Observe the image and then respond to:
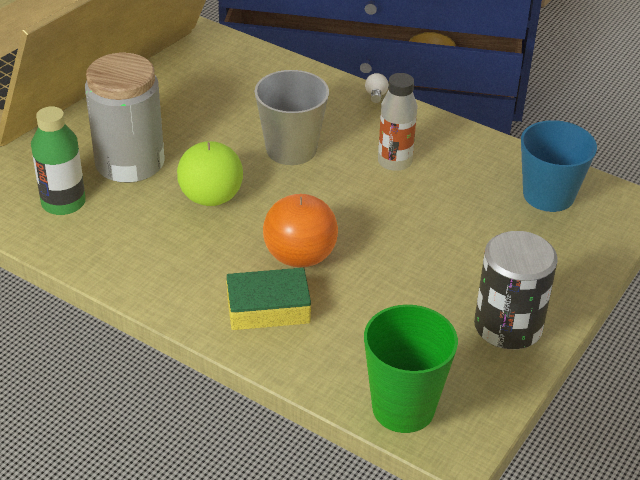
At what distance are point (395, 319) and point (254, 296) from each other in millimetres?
175

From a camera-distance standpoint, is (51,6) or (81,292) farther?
(51,6)

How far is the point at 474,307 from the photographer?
134.0cm

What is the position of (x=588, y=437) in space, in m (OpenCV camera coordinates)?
(0.441, 0.325, 2.009)

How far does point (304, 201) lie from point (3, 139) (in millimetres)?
421

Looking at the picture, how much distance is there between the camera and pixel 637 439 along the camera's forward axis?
2.01m

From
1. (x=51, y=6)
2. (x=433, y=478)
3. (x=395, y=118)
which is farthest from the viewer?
(x=51, y=6)

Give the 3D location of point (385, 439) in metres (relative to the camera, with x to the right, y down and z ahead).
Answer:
(0.064, 0.196, 1.202)

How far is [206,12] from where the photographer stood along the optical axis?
295.0 centimetres

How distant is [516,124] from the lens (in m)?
2.64

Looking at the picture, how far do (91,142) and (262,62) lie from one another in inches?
11.03

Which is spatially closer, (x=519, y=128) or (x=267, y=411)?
(x=267, y=411)

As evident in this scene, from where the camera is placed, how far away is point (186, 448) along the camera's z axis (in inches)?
77.70

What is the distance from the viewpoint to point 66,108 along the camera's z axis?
5.233ft

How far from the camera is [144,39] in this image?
1622 millimetres

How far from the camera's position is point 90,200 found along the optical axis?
57.46 inches

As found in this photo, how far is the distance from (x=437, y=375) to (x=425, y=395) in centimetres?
2.9

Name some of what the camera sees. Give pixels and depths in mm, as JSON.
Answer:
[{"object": "cup", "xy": [408, 350], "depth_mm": 1224}, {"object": "bulb", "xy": [376, 86], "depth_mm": 1606}]
